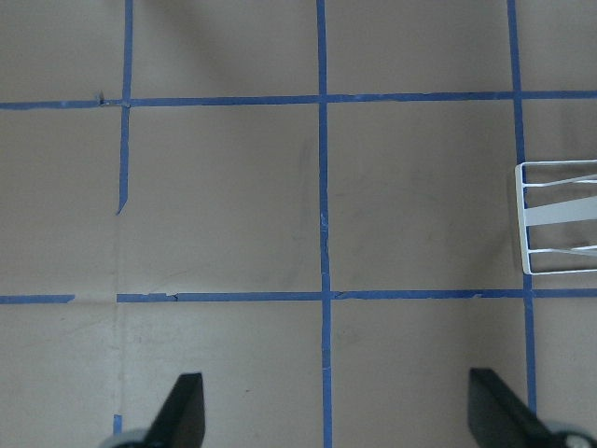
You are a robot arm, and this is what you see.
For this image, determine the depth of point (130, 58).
53.9 centimeters
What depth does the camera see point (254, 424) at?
50.5 centimeters
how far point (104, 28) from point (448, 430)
64.0 centimeters
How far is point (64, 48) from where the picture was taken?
54.1 centimeters
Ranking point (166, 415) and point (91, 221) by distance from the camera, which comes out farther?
Point (91, 221)
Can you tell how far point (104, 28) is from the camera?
54.2 centimeters
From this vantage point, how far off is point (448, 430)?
50.1 centimeters
